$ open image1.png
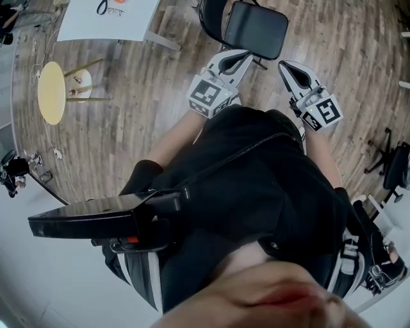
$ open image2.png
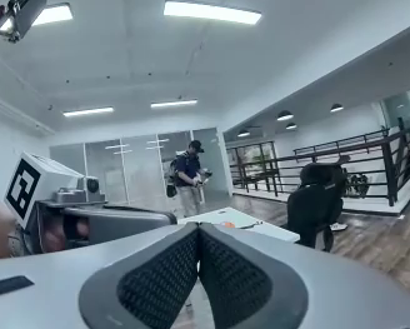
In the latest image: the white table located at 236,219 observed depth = 136cm
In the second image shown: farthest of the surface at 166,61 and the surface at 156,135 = the surface at 156,135
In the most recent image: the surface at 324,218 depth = 121cm
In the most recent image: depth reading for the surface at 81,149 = 458cm
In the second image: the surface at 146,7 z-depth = 213cm
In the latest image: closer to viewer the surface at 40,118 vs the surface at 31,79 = the surface at 31,79
